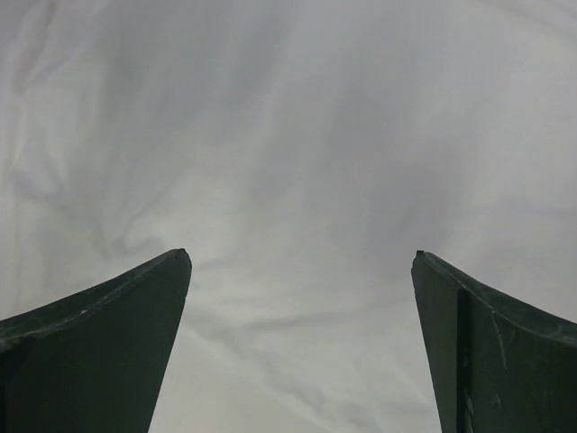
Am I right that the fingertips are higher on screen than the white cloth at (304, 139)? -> No.
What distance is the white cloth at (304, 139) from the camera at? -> Roughly 11.5 inches.
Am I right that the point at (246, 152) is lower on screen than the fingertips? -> No.
